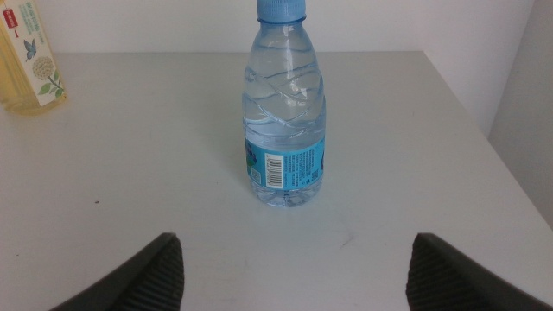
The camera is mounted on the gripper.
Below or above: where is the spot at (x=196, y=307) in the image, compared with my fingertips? Below
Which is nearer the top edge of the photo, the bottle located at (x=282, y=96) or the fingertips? The bottle located at (x=282, y=96)
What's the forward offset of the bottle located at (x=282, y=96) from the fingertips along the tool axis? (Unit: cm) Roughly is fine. Approx. 16 centimeters
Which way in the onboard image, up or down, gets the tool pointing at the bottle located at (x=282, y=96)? Up
